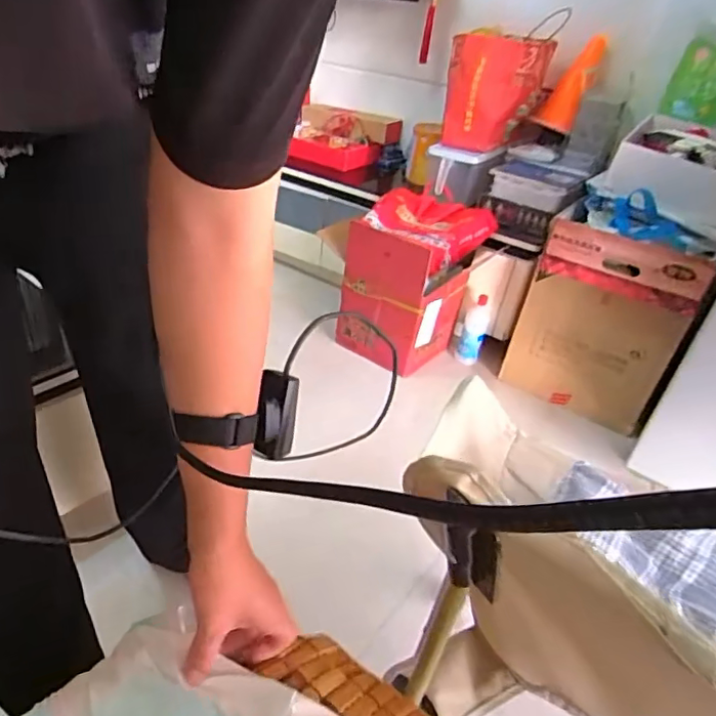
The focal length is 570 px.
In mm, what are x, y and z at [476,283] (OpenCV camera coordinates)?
(332, -217, 1779)

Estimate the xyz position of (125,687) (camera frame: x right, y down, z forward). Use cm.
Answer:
(-19.3, 27.2, 44.0)

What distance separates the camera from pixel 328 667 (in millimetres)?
498

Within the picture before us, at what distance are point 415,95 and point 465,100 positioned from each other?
1.636ft

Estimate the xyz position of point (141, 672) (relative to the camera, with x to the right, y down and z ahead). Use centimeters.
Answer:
(-18.3, 26.5, 45.2)

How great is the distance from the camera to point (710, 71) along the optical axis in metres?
1.556

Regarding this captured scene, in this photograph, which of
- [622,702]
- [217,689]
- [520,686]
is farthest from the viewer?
[520,686]

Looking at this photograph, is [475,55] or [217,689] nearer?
[217,689]

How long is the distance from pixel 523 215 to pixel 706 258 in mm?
467

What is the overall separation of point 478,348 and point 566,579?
4.758 ft

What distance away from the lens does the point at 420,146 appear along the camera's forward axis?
196.3 centimetres

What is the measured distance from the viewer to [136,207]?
44.0cm

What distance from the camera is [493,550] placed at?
396 mm

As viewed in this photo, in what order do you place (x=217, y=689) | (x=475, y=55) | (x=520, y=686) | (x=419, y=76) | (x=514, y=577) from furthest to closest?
(x=419, y=76), (x=475, y=55), (x=520, y=686), (x=217, y=689), (x=514, y=577)

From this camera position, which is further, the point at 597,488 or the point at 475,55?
the point at 475,55

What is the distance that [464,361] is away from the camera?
1824 mm

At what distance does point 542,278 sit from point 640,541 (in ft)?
2.987

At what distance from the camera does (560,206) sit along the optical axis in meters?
1.684

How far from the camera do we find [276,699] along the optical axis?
0.438 meters

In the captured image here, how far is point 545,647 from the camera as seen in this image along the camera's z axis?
47.4cm

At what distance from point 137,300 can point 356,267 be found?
1.150 m

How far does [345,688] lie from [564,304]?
1342 mm

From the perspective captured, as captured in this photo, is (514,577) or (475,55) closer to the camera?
(514,577)
